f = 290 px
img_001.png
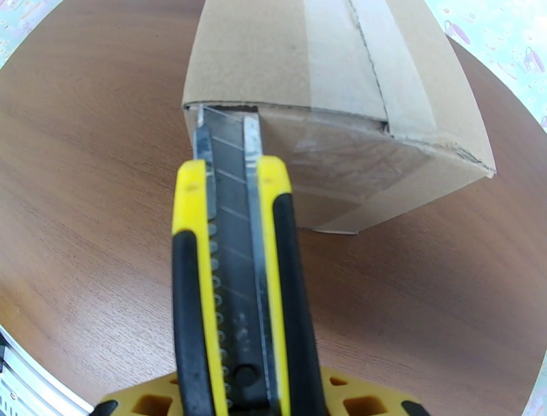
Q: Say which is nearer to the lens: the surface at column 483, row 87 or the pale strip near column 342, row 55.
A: the pale strip near column 342, row 55
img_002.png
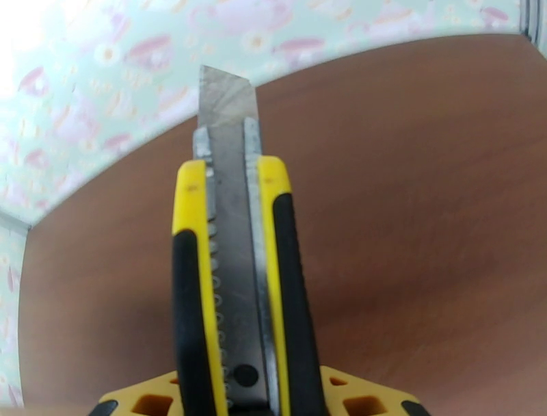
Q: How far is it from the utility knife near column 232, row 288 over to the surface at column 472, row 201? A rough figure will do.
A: 201 mm
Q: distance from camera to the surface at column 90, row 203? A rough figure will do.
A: 397 mm
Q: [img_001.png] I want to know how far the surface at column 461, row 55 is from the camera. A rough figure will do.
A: 327 mm
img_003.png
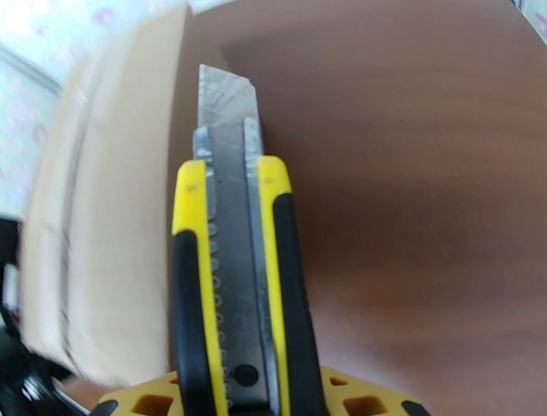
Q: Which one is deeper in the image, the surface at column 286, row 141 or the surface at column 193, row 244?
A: the surface at column 286, row 141
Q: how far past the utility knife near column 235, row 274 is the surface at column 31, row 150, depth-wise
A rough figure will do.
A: 492 mm
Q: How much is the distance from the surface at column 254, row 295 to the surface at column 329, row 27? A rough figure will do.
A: 370 mm
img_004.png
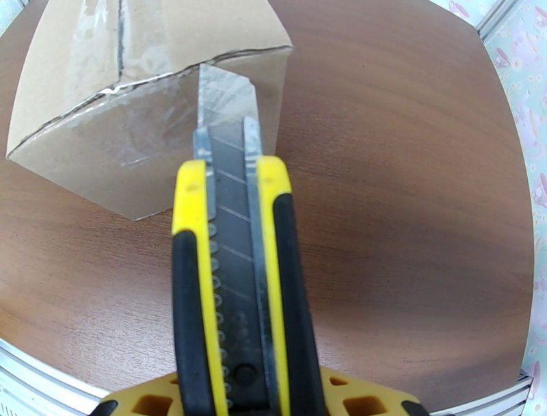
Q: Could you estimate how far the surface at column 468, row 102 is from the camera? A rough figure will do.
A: 296 mm
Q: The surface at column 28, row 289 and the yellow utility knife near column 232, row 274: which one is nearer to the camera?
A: the yellow utility knife near column 232, row 274
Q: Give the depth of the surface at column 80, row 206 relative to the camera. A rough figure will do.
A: 235 mm
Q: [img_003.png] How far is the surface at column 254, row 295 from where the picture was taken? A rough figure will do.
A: 67 mm
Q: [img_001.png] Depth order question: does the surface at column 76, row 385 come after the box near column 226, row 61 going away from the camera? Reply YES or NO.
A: YES
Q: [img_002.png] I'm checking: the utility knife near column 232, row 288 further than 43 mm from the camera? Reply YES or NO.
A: YES
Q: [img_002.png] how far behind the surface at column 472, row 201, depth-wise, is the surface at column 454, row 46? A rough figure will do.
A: 43 mm
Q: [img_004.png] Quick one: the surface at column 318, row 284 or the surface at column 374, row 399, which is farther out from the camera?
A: the surface at column 318, row 284
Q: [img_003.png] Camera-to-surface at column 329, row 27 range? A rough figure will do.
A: 295 mm
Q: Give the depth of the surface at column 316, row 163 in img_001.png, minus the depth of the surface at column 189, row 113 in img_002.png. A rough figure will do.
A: -287 mm
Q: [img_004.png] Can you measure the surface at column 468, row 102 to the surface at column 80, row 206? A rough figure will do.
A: 500 mm
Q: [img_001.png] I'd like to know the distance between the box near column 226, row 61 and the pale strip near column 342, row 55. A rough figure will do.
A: 39 mm
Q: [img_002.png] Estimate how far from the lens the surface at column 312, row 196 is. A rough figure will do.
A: 235 mm
